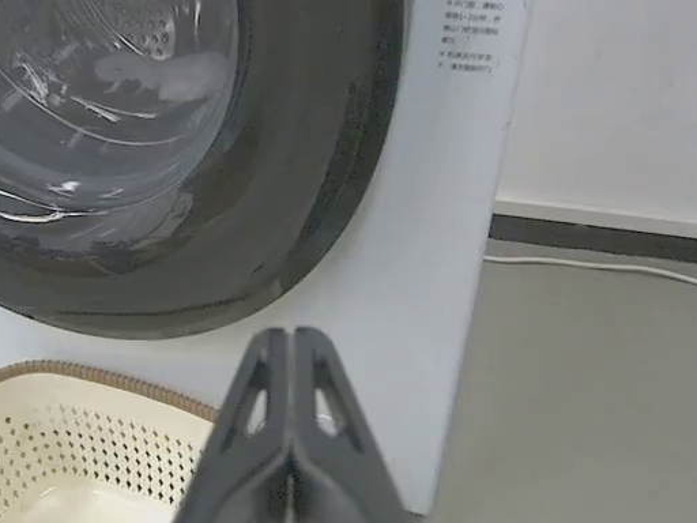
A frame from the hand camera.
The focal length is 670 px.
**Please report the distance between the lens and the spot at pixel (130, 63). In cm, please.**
45.1

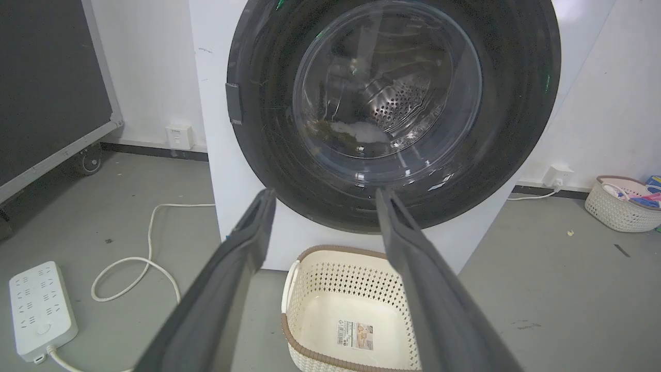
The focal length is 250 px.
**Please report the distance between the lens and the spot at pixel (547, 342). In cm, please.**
59.8

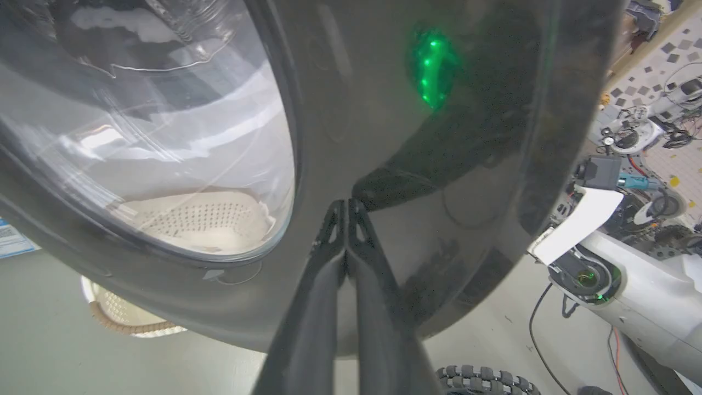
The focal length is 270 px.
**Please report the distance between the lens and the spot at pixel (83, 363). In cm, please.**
40.2

